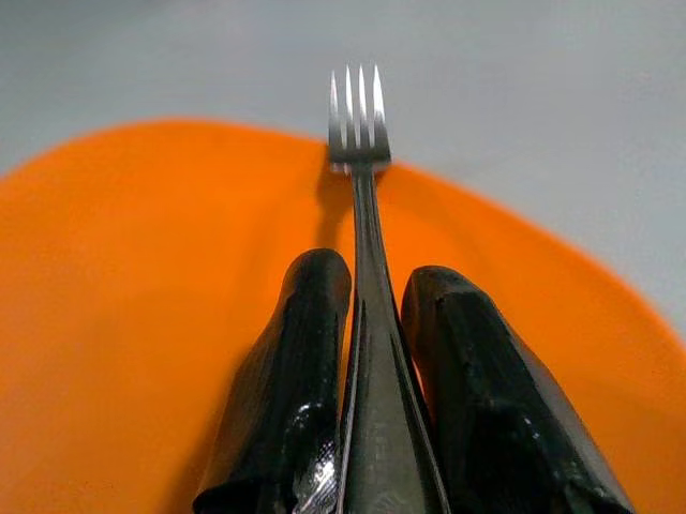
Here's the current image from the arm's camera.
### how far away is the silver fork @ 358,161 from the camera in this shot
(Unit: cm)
Approximately 15.8 cm.

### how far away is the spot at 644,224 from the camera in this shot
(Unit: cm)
Approximately 14.0 cm.

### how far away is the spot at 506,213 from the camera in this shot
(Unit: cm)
Approximately 14.6 cm.

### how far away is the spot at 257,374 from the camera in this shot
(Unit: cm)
Approximately 6.3 cm.

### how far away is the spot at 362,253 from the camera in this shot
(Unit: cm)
Approximately 12.0 cm.

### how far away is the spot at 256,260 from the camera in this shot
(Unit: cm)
Approximately 14.5 cm.

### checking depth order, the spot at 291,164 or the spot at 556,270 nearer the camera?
The spot at 556,270.

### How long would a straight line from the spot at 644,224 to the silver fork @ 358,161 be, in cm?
Approximately 9.7 cm.

